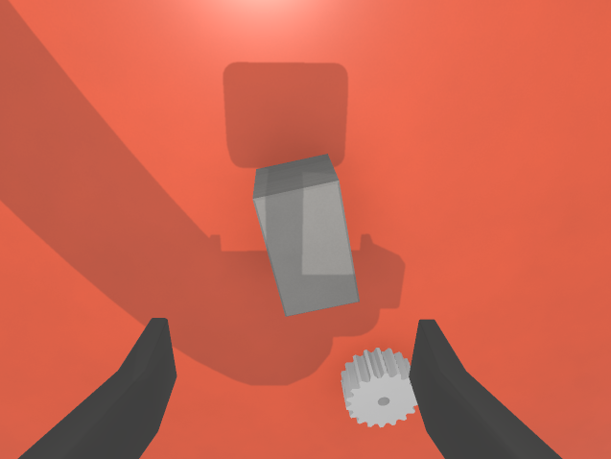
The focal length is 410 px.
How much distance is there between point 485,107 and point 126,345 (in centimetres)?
23.9

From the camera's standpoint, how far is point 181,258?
0.223 m

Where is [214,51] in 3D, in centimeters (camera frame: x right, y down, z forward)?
(-4.0, -7.8, 17.9)

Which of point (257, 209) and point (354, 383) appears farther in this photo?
point (354, 383)

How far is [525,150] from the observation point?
0.687 feet

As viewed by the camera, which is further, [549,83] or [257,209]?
[549,83]

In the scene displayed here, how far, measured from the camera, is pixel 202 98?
0.187 m

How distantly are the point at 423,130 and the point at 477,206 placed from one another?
5.4 centimetres

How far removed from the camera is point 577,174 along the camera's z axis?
217 mm

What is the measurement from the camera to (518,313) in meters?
0.257

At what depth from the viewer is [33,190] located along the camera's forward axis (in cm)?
20.1

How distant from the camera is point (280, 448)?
29.8 cm

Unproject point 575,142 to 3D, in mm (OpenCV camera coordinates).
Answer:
(137, -44, 210)

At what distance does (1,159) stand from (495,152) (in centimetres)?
24.1

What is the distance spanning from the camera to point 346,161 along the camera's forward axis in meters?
0.206

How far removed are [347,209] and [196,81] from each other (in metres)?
0.097

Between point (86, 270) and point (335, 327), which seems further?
point (335, 327)

